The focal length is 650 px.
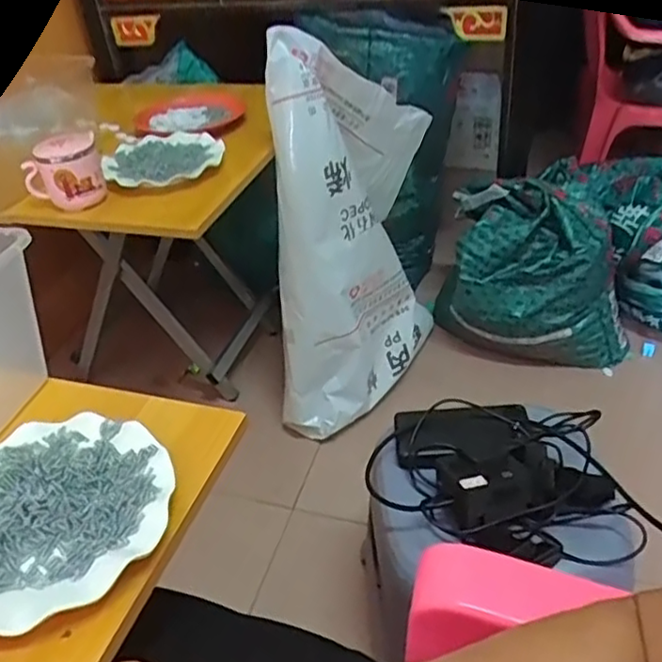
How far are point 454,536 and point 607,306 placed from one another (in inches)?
27.15

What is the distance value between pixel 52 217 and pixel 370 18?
634mm

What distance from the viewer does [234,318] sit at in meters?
1.371

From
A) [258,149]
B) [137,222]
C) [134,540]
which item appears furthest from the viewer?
[258,149]

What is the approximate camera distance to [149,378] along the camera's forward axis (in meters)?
1.270

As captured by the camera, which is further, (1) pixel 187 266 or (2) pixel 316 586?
(1) pixel 187 266

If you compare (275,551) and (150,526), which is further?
(275,551)

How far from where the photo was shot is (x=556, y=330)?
1.172 m

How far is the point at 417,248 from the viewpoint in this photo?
1.460 meters

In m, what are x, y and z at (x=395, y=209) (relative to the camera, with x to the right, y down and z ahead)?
(0.130, -0.246, 1.306)

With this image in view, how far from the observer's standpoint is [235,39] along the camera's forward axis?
3.676 feet

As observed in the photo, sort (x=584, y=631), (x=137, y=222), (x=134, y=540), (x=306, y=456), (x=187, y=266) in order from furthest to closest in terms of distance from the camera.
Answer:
1. (x=187, y=266)
2. (x=306, y=456)
3. (x=137, y=222)
4. (x=134, y=540)
5. (x=584, y=631)

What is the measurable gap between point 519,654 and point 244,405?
944mm

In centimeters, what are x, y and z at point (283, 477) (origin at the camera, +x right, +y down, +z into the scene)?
(-8.0, 24.7, 109.4)

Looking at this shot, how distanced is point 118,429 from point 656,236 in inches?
37.73

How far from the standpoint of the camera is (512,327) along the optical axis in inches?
47.07

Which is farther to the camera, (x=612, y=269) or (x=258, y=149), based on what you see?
(x=612, y=269)

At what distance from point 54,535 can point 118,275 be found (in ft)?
2.323

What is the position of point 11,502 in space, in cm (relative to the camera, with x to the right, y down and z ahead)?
(-23.3, 12.5, 47.2)

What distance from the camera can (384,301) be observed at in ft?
3.676

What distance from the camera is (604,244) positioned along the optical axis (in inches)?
44.25

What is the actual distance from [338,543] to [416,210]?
0.698m

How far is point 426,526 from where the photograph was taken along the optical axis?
2.163ft
